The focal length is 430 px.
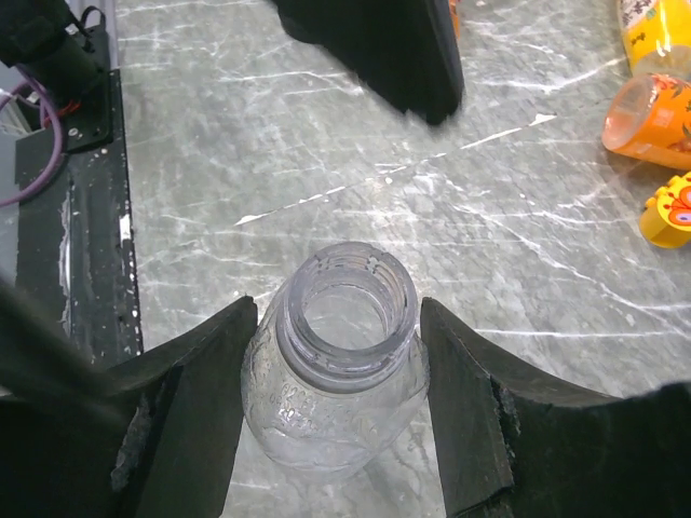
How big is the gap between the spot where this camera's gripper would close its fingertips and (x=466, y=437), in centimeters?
6.9

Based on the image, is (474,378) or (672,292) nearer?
(474,378)

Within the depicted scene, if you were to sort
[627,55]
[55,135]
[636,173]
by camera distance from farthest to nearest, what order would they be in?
[55,135], [627,55], [636,173]

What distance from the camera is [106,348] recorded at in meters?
0.372

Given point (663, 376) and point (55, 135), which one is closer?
point (663, 376)

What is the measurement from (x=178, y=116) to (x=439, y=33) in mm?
468

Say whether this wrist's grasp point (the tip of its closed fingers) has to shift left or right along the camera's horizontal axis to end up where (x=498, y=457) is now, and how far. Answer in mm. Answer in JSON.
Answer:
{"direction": "right", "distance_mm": 29}

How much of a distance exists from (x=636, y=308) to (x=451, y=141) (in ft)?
0.702

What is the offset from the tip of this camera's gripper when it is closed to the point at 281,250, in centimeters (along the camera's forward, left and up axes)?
(23.9, 6.1, 2.4)

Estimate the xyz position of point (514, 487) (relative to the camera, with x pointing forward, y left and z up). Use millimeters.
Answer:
(68, -26, -37)

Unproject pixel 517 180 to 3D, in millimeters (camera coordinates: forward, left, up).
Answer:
(385, -149, 69)

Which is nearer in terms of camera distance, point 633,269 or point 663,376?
point 663,376

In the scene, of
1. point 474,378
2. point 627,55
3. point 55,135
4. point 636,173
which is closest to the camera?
point 474,378

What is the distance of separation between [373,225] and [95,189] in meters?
0.299

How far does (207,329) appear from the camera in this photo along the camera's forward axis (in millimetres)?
111

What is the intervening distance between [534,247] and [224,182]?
0.300 meters

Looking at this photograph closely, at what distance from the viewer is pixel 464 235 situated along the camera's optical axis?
37.0cm

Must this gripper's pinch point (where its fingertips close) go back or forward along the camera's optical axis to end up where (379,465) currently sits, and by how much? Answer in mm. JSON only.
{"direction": "forward", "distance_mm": 157}

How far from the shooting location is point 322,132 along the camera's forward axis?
17.23 inches

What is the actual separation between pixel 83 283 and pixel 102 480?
0.401 meters

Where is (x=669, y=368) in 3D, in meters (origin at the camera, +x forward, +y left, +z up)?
(0.307, -0.232, -0.082)

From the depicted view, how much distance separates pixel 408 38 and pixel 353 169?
33.7 cm

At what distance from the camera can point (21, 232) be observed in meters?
0.433

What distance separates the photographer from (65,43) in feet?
1.475

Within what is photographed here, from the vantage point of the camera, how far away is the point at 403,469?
30.4cm

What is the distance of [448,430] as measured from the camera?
0.354 ft

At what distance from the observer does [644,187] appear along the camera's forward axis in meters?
0.366
